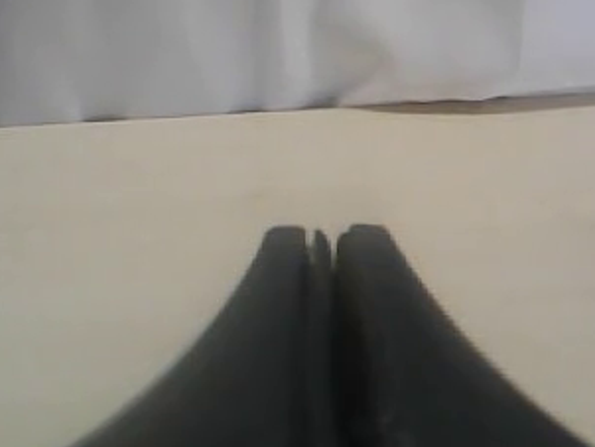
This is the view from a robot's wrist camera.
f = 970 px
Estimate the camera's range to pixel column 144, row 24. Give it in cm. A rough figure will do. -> 69 centimeters from the camera.
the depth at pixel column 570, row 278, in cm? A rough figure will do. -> Estimated at 53 centimeters.
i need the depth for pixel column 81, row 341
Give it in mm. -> Roughly 504 millimeters from the viewpoint.
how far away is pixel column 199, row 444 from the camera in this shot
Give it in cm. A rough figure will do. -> Roughly 7 centimeters.
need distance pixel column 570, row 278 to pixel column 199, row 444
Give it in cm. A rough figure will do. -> About 48 centimeters.
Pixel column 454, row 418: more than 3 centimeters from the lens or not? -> Yes
